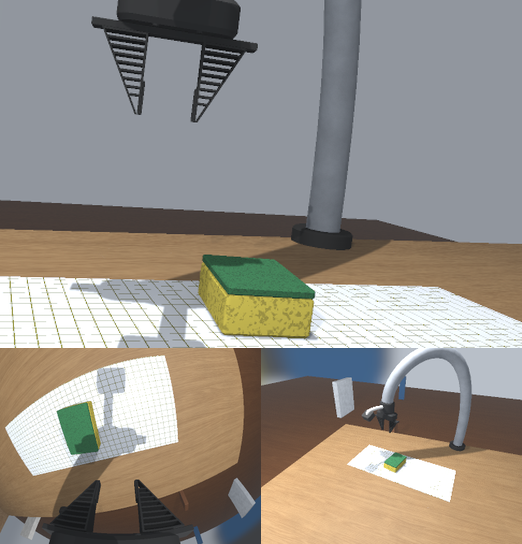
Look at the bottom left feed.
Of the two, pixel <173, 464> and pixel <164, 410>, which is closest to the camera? pixel <164, 410>
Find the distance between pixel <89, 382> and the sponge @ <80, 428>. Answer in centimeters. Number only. 9.6
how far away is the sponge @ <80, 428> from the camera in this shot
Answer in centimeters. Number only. 20.8
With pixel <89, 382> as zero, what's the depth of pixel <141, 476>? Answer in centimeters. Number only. 12.2
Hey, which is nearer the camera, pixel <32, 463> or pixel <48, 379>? pixel <48, 379>
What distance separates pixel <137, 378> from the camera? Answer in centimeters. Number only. 20.4
